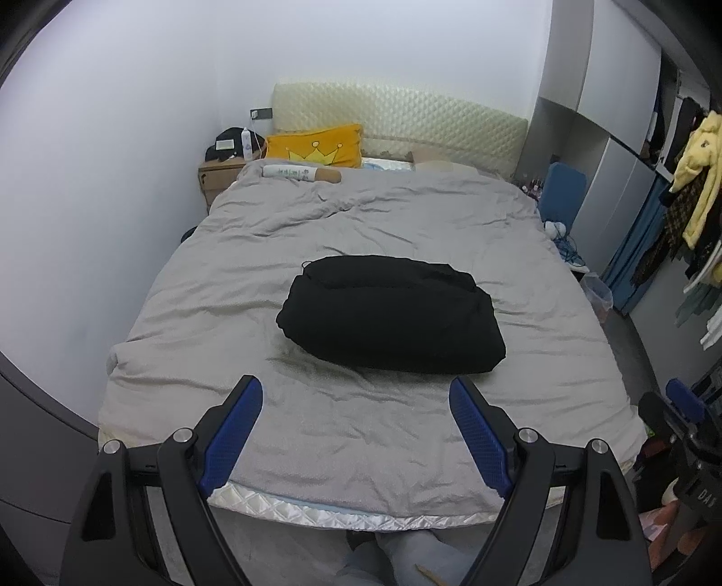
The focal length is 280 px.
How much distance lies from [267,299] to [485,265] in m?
0.812

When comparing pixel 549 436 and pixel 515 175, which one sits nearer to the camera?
pixel 549 436

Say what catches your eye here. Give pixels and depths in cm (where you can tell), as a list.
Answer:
- yellow crown pillow (316,147): 156.9 cm
- bin (598,295)
- white tube (300,174): 135.8 cm
- wooden nightstand (217,174): 155.6 cm
- black garment (391,313): 68.7 cm
- grey bed cover (343,419): 60.1 cm

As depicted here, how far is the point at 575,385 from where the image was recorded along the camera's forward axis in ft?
2.157

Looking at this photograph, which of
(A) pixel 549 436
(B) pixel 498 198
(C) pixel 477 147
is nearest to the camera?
(A) pixel 549 436

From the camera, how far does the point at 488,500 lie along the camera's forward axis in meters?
0.465

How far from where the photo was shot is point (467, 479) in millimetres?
505

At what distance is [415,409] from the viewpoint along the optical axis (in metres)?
0.631

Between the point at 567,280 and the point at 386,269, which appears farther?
the point at 567,280

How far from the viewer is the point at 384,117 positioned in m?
1.544

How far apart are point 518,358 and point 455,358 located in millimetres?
251

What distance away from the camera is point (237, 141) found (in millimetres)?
1606

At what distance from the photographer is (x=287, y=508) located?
0.470 m

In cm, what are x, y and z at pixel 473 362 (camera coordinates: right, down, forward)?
(30.2, 15.5, 66.0)

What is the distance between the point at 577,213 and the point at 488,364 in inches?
64.66

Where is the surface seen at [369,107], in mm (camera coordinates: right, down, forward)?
(89, -1266, 1500)

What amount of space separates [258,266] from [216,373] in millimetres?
405

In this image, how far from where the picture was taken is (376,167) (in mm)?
1604
